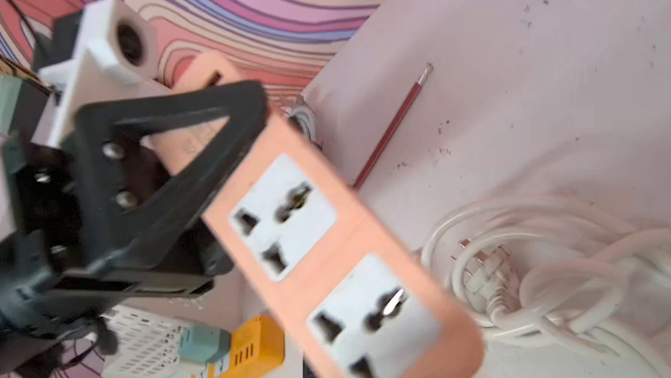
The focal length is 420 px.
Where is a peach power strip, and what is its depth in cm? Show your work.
Pixel: (384, 333)
Opposite edges: (283, 326), (388, 230)
Apparent size = √((388 − 283)² + (326 − 230)²) = 142 px
True size ≈ 4.9 cm
Distance = focal length × true size / apparent size = 420 × 4.9 / 142 = 14.5 cm
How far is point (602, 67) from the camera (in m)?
0.276
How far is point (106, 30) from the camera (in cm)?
20.8
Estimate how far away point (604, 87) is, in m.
0.271
